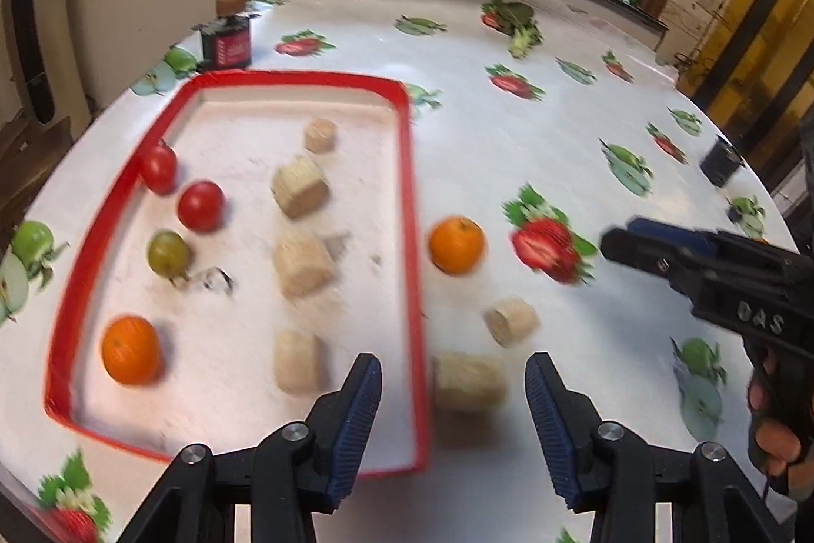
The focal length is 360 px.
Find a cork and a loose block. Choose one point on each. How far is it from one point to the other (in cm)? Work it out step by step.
Cork: pixel (232, 3), depth ≈ 23.4 cm
Loose block: pixel (470, 382), depth ≈ 16.4 cm
Offset in the image plane ≈ 38.5 cm
Depth offset = 23.4 − 16.4 = 7.0 cm
Total distance = √(offset in the image plane² + depth offset²) = √(38.5² + 7.0²) = 39.1 cm
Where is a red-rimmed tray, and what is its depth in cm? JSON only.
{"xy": [377, 177], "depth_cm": 25.6}
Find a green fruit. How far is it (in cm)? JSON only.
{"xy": [169, 250], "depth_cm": 15.7}
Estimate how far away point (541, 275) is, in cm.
24.6
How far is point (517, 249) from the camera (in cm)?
25.4
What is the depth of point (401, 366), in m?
0.184
